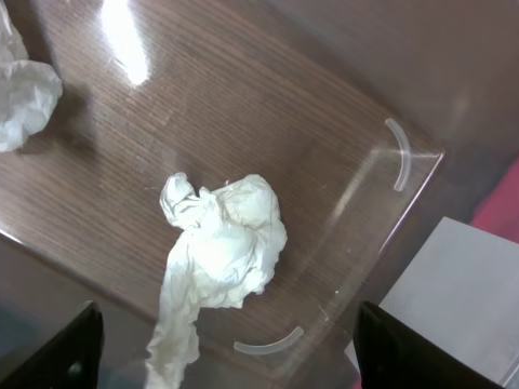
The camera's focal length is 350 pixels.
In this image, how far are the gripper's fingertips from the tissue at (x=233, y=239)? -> about 5.3cm
